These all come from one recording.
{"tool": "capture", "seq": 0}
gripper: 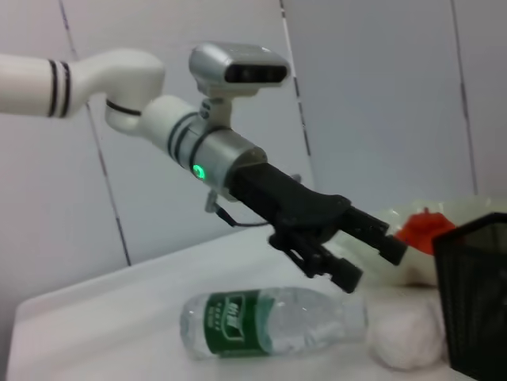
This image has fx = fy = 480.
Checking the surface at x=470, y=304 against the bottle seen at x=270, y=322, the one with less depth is the surface at x=470, y=304.
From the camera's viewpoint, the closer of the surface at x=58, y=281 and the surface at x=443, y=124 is the surface at x=443, y=124.
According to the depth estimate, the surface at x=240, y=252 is 32.2 in from the camera.
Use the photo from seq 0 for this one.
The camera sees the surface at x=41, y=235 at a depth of 33.2 in.
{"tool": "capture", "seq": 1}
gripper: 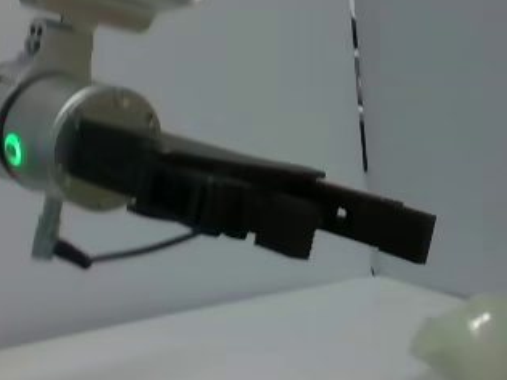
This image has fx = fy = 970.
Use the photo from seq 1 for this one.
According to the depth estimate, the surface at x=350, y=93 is 38.0 in from the camera.
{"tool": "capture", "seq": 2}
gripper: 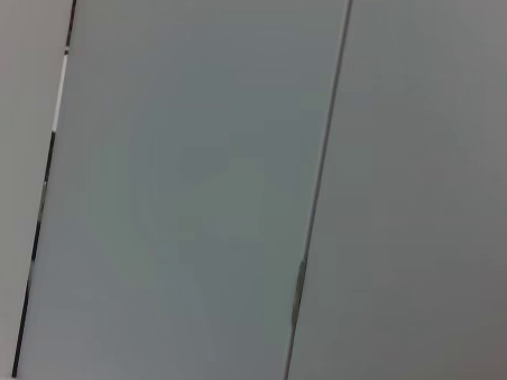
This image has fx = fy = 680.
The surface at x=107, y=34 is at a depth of 28.8 in.
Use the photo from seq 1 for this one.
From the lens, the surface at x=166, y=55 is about 35.4 in away.
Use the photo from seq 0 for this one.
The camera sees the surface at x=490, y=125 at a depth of 23.9 in.
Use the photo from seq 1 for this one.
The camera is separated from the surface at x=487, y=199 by 32.0 in.
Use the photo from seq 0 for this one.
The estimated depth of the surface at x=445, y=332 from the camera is 14.5 in.
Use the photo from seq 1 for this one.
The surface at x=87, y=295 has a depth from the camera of 35.4 in.
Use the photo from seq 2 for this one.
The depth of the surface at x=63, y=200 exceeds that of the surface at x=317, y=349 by 10.7 in.
